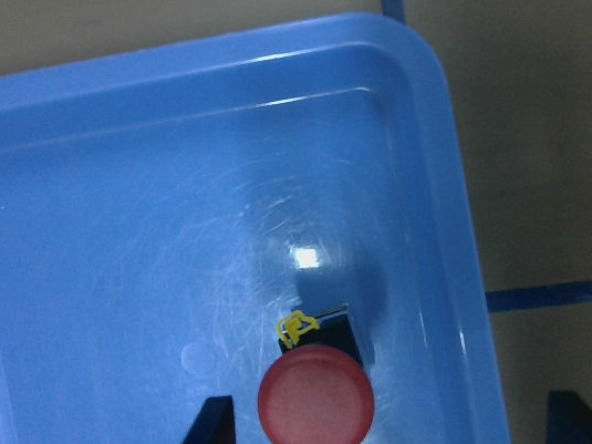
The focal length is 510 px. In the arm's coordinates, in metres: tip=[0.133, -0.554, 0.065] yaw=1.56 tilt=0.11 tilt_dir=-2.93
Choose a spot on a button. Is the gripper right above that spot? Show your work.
Button: pixel (315, 395)
Spot straight below the gripper: (379, 344)
Error right in the picture ~ -0.022 m
Error up in the picture ~ 0.003 m
Picture right, in the arm's axes = (cos(yaw), sin(yaw)) = (cos(1.56), sin(1.56)) = (0.011, 1.000)
Picture up, in the arm's axes = (-sin(yaw), cos(yaw)) = (-1.000, 0.011)
Move = error right * picture right + error up * picture up = -0.022 * (0.011, 1.000) + 0.003 * (-1.000, 0.011) = (-0.003, -0.022) m
Target = tip + move = (0.133, -0.554) + (-0.003, -0.022) = (0.130, -0.576) m
Length of the move = sqrt((-0.003)**2 + (-0.022)**2) = 0.022 m
Lined up (within 0.02 m)? 0.022 >= 0.02, so no
